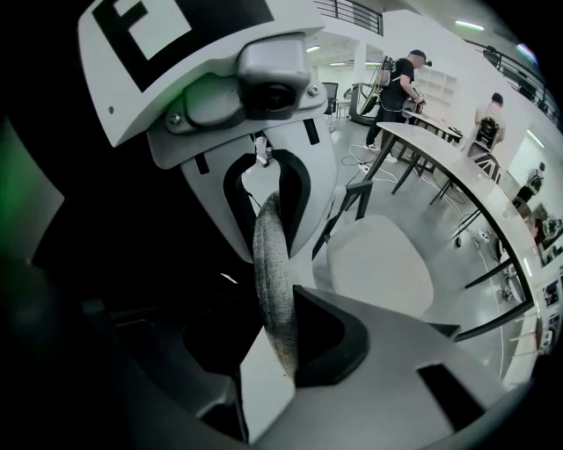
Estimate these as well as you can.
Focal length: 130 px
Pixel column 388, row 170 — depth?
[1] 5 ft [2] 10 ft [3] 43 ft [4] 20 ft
1
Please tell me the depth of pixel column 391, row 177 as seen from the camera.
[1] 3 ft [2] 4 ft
2
